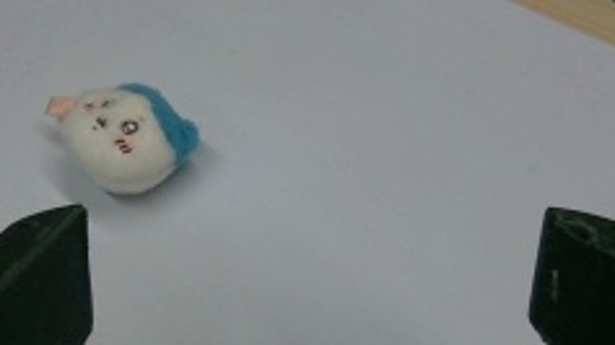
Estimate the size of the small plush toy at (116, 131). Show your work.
True span ≈ 5.2 cm
Edge pixels: (84, 169), (153, 88)
Span in the image = √((153 − 84)² + (169 − 88)²) = 106 px
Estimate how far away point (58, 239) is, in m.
0.073
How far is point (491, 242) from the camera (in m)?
0.266
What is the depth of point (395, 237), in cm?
26.6
